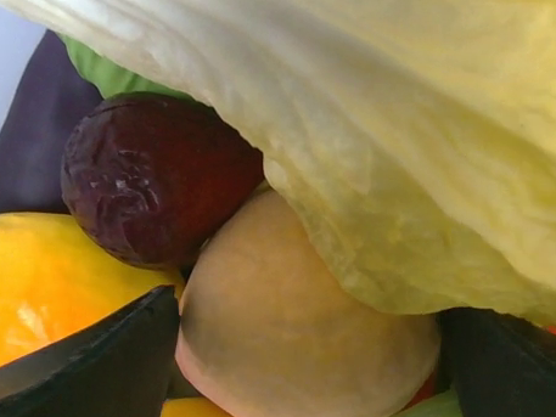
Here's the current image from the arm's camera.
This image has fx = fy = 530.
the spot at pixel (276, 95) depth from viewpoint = 7.9 cm
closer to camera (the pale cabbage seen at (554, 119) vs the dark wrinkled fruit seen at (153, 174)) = the pale cabbage
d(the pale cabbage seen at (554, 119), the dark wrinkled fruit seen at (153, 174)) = 10.8 cm
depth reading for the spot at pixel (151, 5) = 8.2 cm
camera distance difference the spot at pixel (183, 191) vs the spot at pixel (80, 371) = 5.6 cm
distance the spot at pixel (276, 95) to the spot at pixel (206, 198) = 7.2 cm
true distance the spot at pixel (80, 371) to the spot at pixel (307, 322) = 4.9 cm
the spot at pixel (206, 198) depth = 14.6 cm
